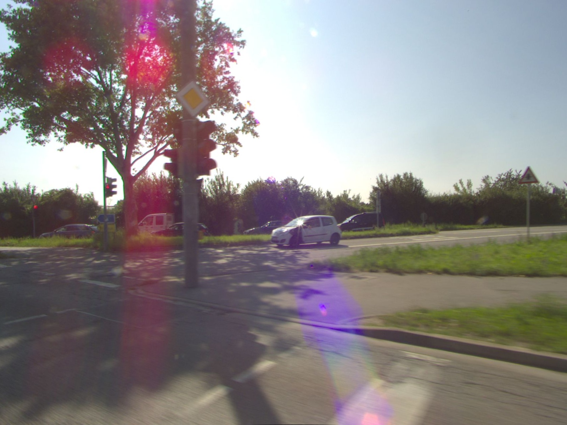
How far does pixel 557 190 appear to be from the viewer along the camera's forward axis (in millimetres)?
43075

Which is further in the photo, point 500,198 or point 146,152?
point 500,198

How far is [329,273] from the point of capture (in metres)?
9.31

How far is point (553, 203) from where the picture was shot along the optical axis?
138ft

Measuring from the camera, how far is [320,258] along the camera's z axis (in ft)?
41.7

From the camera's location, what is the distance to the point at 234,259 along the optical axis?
41.0ft

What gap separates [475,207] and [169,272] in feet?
144

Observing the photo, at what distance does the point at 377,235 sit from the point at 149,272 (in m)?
16.0

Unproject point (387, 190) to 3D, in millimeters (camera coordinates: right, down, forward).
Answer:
(12351, -2504, 41175)

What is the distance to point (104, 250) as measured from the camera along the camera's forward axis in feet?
50.7

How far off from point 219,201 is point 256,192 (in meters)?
3.87

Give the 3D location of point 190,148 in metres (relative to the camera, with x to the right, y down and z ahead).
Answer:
(-2.04, -1.34, 7.73)

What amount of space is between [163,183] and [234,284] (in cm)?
3009

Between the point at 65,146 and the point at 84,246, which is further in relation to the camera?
the point at 65,146

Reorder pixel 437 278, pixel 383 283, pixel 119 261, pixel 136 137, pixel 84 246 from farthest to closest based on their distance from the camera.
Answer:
pixel 136 137 → pixel 84 246 → pixel 119 261 → pixel 437 278 → pixel 383 283

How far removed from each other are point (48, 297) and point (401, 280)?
740cm

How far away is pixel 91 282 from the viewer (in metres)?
8.35

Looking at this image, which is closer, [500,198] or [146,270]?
[146,270]

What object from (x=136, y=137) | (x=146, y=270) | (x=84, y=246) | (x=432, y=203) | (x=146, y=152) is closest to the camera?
(x=146, y=270)

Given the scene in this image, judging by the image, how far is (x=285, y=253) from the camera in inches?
555

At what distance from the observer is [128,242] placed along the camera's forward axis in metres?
16.3

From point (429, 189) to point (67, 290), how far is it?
138 ft

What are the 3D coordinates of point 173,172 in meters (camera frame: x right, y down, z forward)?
(-2.35, -0.82, 7.54)
